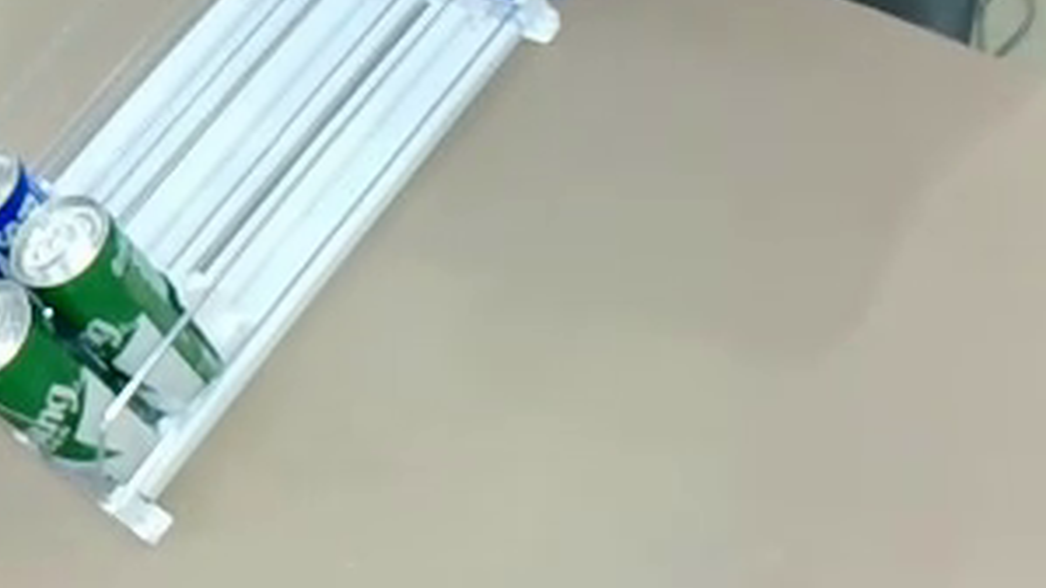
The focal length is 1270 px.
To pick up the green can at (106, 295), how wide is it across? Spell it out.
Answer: Five centimetres.
